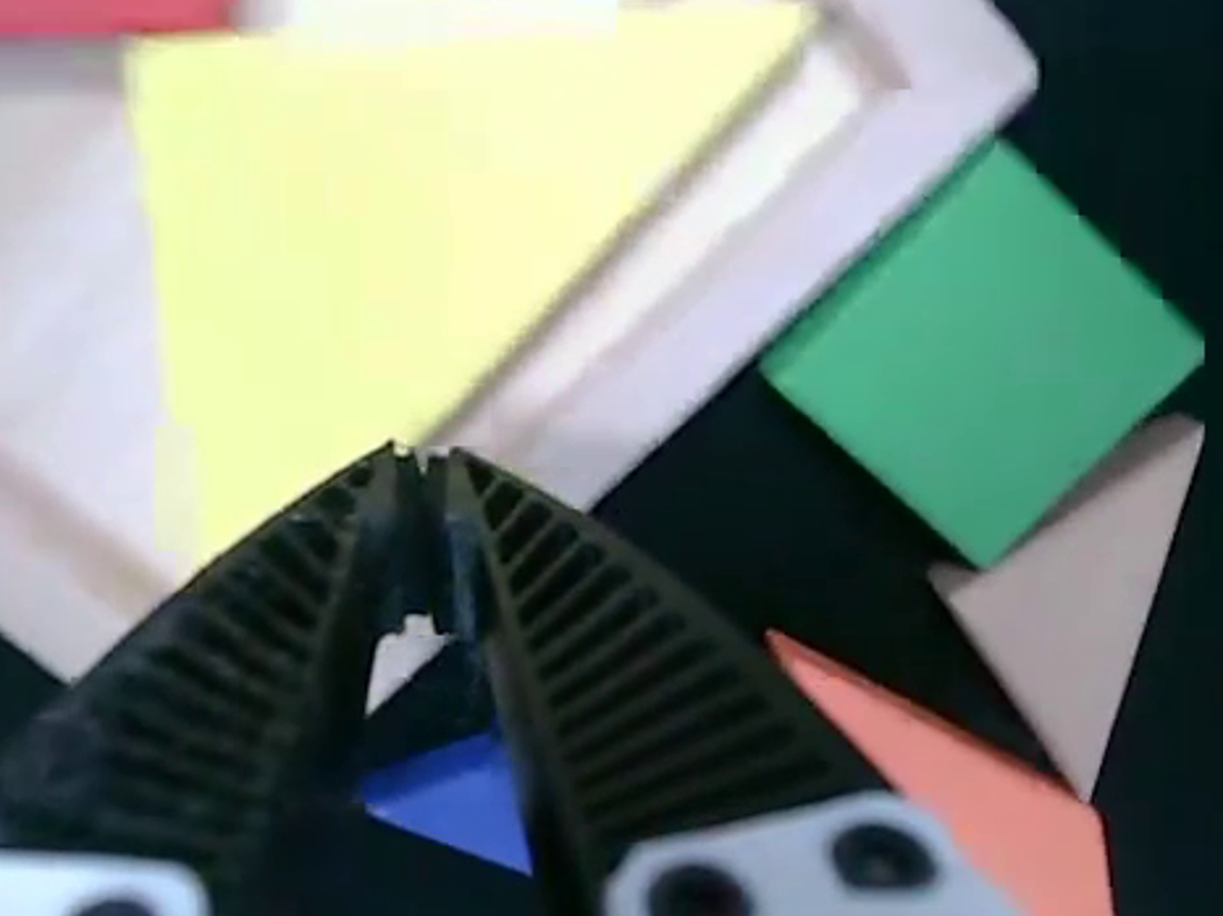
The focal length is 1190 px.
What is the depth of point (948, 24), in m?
0.135
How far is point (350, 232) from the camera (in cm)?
13.9
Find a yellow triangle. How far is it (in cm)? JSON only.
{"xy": [371, 216], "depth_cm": 13.8}
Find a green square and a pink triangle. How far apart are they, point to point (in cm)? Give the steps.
Green square: at (990, 353), depth ~ 13.8 cm
Pink triangle: at (1024, 833), depth ~ 15.3 cm
Gap across the image ~ 6.3 cm
Depth gap = 15.3 - 13.8 = 1.5 cm
Total distance = sqrt(gap across the image**2 + depth gap**2) = sqrt(6.3**2 + 1.5**2) = 6.5 cm
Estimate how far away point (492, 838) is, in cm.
14.8
